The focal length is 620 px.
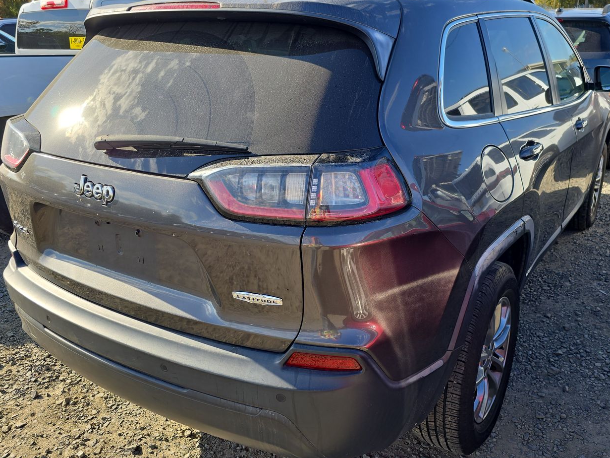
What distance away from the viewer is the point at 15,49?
6.31 m

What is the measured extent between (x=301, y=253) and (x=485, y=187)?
89cm

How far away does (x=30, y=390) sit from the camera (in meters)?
3.15

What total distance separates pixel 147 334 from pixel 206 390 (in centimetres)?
29

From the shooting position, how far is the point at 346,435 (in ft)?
6.06

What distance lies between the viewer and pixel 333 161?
175 centimetres

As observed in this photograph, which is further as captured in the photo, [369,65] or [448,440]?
[448,440]

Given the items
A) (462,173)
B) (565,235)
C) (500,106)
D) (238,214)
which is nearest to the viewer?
(238,214)

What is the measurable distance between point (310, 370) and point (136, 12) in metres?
1.46

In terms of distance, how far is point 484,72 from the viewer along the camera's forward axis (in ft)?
8.41

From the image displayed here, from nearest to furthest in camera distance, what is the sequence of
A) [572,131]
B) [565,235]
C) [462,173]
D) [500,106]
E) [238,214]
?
[238,214]
[462,173]
[500,106]
[572,131]
[565,235]

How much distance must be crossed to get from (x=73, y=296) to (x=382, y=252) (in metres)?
1.19

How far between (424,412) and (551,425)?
1.05 metres

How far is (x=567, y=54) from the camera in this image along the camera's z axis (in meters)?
3.88

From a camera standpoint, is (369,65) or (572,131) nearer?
(369,65)

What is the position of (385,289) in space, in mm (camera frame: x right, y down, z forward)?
(234, 175, 1794)

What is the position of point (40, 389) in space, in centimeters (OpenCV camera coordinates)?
(-132, 80, 315)

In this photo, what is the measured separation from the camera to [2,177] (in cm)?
254

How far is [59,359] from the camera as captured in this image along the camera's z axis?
93.7 inches

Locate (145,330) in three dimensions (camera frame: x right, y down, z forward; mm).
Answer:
(-517, 332, 2037)

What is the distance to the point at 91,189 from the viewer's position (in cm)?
207

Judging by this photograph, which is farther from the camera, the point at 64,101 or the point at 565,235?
the point at 565,235

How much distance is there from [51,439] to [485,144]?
2243 millimetres
